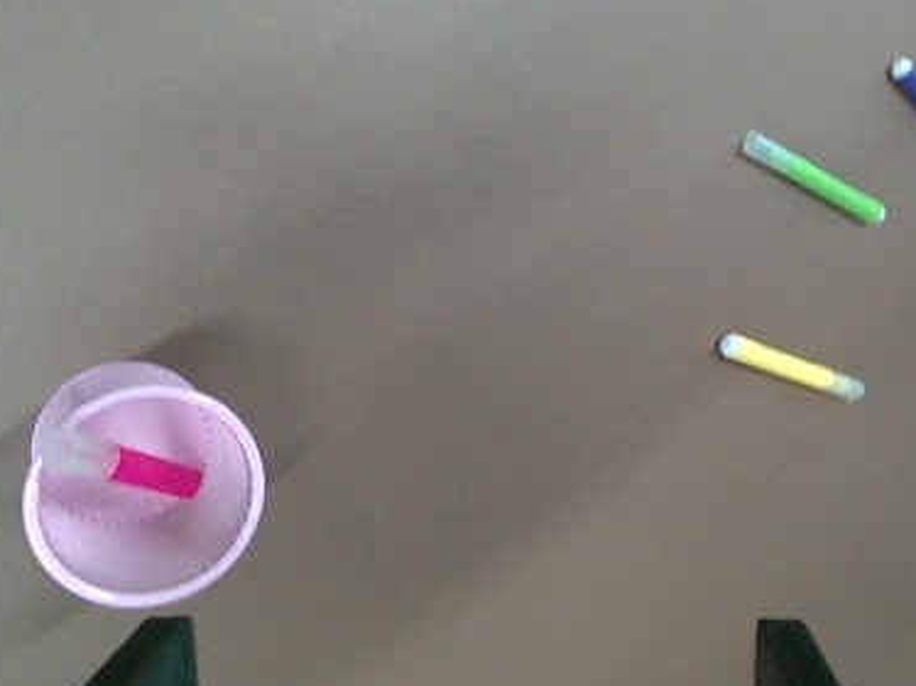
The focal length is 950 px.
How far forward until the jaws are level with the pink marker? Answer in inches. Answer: 7.2 inches.
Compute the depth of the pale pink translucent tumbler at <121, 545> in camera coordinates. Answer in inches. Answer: 17.0 inches.
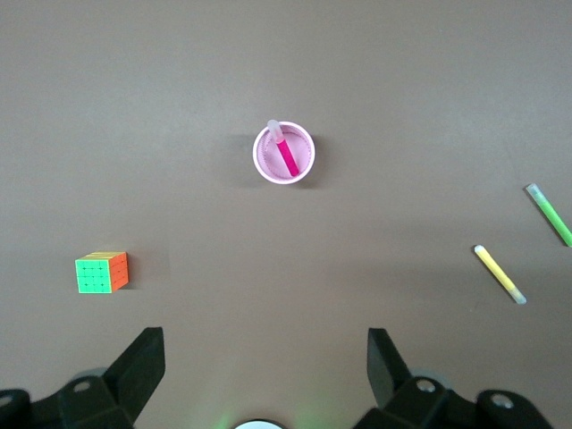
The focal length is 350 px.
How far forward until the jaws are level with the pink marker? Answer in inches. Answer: 13.7 inches.
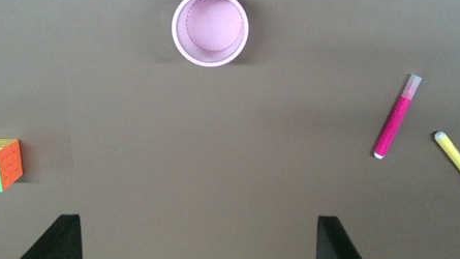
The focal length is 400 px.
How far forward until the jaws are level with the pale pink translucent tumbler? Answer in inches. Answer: 16.0 inches.
